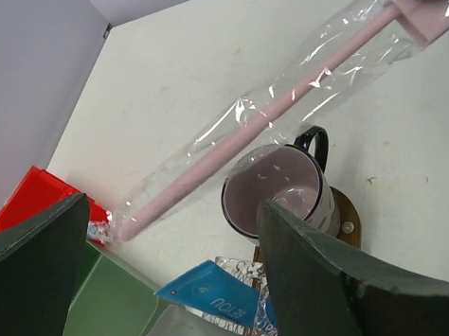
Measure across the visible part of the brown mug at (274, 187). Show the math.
Physical size ~ 9.1 cm
Endpoints: (222, 195), (326, 181)
Size in pixels = sqrt((326 - 222)**2 + (195 - 181)**2) = 105 px
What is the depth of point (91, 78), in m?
0.83
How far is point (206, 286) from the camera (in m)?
0.25
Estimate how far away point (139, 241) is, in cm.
51.7
